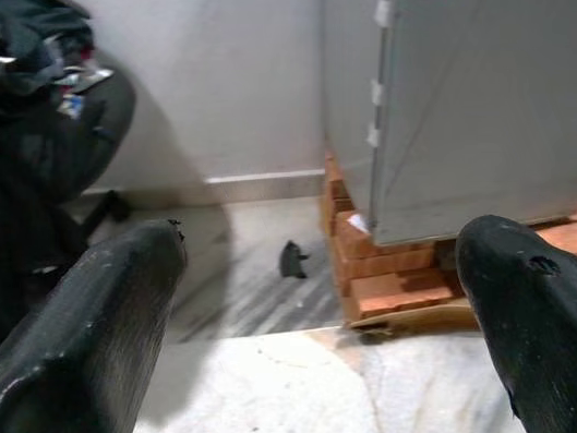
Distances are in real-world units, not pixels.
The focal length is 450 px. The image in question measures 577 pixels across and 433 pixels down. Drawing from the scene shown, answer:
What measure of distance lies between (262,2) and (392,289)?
71.1 cm

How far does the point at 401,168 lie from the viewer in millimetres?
790

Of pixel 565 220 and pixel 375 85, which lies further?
pixel 565 220

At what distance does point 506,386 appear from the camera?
8.2 centimetres

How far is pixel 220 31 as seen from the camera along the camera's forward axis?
1.04 metres

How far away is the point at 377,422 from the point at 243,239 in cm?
58.9

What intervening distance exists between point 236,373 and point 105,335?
2.998ft

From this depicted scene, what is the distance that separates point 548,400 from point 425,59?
25.88 inches

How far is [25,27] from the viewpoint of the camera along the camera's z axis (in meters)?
0.81

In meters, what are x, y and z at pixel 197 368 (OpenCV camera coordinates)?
(-0.191, 0.319, 0.933)

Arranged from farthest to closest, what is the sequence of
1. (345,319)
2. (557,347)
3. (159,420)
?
(345,319)
(159,420)
(557,347)

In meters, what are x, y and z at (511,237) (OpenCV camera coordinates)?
(0.045, 0.004, 0.088)

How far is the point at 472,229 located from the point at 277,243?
1.11 meters

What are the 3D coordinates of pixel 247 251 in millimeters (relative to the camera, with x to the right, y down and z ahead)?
(-111, 94, 1191)

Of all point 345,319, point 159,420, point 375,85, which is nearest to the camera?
point 375,85

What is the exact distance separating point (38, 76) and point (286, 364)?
741mm

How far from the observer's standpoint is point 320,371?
91.1 centimetres

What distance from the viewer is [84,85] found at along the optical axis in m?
0.89

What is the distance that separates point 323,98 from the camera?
116.8 centimetres

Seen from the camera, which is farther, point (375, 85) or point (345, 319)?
point (345, 319)

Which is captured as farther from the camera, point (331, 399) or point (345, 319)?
point (345, 319)

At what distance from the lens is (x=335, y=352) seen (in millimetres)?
941

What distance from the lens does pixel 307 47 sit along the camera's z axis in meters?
1.08
